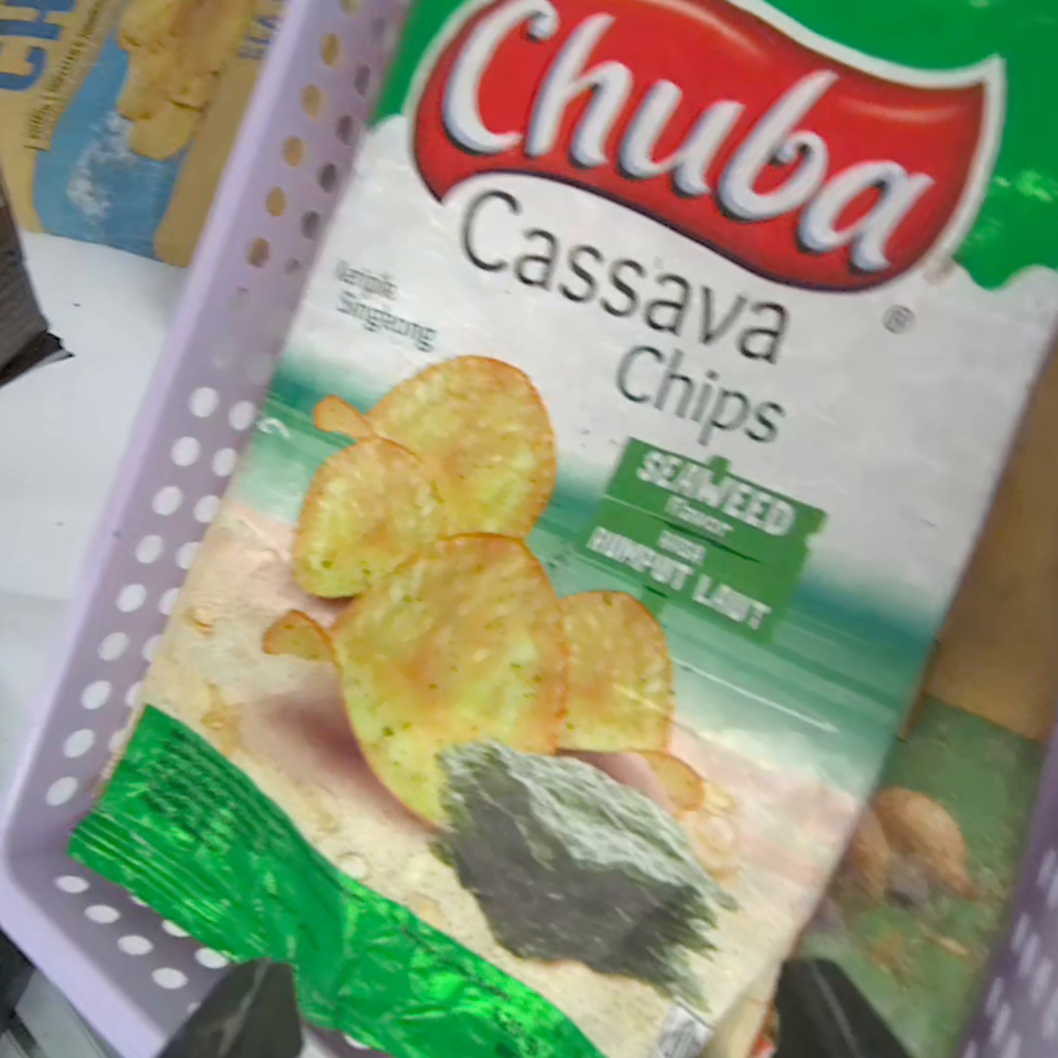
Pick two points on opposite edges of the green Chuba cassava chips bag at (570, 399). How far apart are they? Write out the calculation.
Physical span: about 16.7 cm
Endpoints: (305, 297), (968, 552)
Span in pixels = sqrt((968 - 305)^2 + (552 - 297)^2) = 710 px
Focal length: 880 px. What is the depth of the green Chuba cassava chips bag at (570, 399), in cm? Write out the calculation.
Distance from the camera = focal length * physical span / span in pixels = 880 * 16.7 / 710 = 20.7 cm
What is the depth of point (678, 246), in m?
0.192
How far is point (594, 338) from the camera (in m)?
0.199
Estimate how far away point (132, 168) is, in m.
0.344
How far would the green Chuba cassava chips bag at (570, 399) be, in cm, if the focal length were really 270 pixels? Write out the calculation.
Distance from the camera = focal length * physical span / span in pixels = 270 * 16.7 / 710 = 6.4 cm
